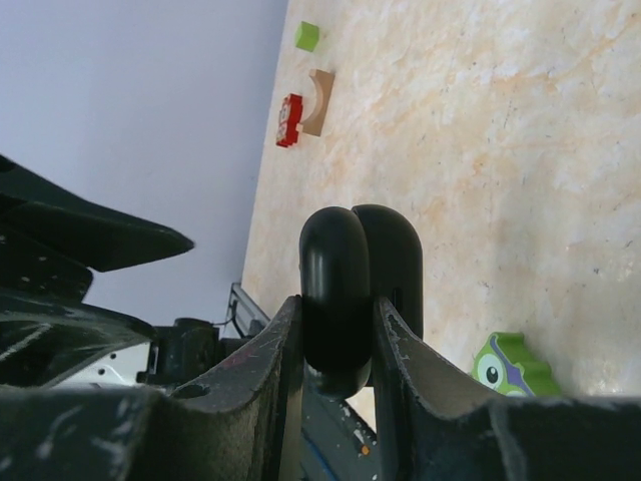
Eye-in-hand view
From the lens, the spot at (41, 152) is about 73.7 cm away.
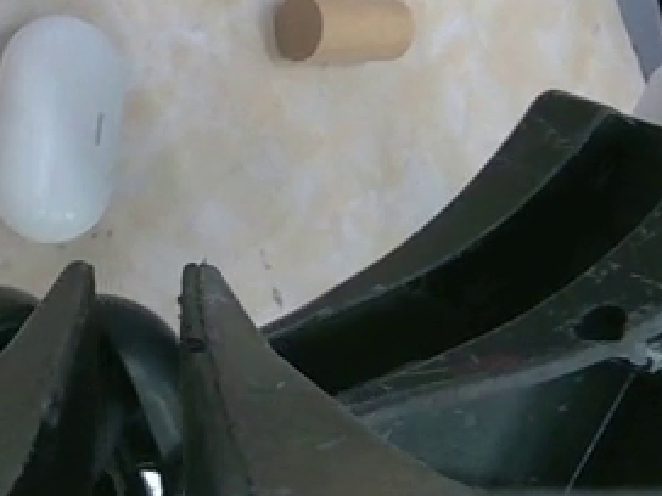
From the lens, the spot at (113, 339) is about 16.2 cm away.
